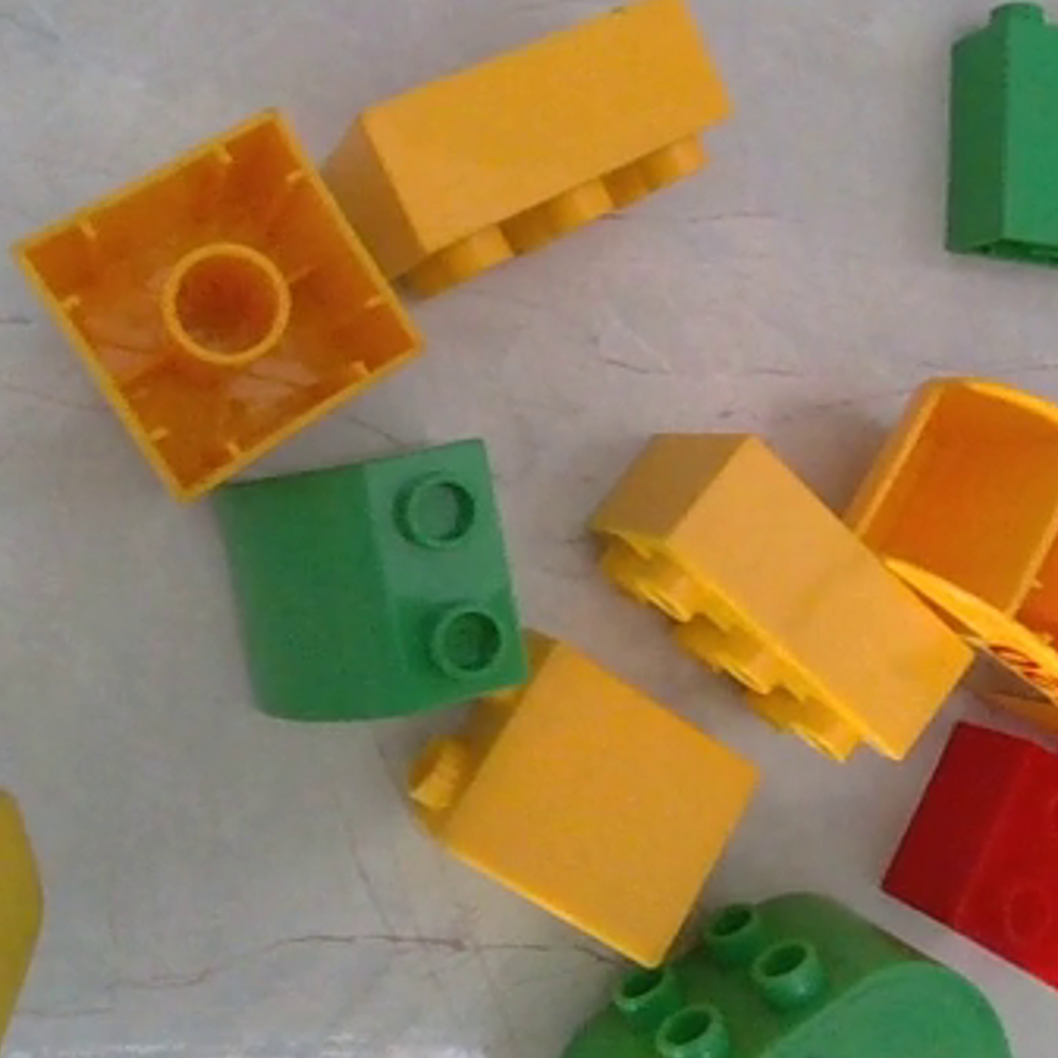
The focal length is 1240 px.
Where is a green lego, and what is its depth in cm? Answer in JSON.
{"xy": [798, 1025], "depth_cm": 16.1}
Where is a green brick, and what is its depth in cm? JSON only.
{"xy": [1050, 102], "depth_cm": 20.7}
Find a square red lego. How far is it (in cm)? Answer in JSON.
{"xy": [1021, 855], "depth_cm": 19.0}
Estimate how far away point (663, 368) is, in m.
0.20
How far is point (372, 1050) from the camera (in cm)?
17.2
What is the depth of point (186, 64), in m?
0.17
